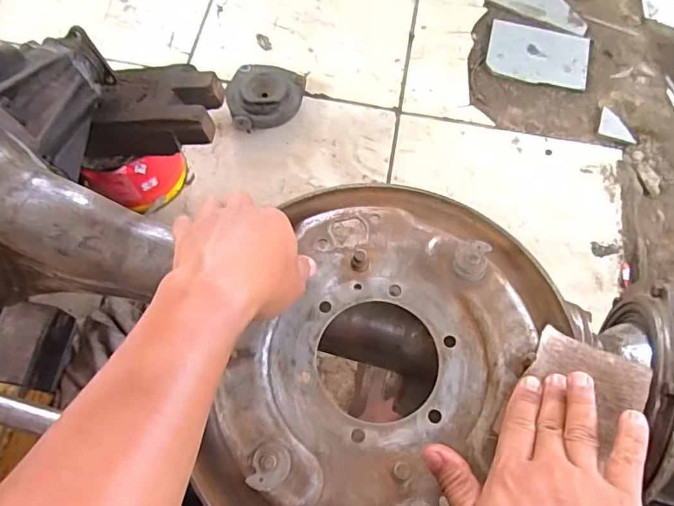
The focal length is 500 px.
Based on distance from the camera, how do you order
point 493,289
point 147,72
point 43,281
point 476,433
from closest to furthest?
point 476,433 < point 493,289 < point 43,281 < point 147,72

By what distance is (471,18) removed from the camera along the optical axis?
992mm

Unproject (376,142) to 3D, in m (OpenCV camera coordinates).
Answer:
(0.070, -0.195, 0.883)

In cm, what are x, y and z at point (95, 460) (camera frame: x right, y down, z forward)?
(-10.7, 9.2, 21.8)

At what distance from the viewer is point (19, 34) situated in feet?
3.086

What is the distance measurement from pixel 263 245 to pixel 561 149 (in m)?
0.755

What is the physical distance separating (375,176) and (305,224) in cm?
45.8

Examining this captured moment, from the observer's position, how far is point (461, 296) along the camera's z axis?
15.62 inches

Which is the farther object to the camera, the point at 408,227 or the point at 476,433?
the point at 408,227

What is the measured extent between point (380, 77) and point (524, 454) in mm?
775

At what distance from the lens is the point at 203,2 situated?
97.5cm

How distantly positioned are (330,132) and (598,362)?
628mm

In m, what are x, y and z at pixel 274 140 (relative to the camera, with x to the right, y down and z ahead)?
(-0.111, -0.199, 0.883)

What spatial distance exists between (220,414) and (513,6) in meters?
0.988

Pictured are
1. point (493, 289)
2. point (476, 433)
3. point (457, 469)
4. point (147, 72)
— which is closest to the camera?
point (457, 469)

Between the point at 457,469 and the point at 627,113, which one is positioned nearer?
the point at 457,469

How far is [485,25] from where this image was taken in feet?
3.238

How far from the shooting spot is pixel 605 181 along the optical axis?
86.8cm

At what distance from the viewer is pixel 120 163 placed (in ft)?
2.275

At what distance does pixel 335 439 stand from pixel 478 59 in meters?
0.833

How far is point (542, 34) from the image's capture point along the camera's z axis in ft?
3.225

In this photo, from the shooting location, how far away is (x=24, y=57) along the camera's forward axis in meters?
0.540

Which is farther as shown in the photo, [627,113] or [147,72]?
[627,113]
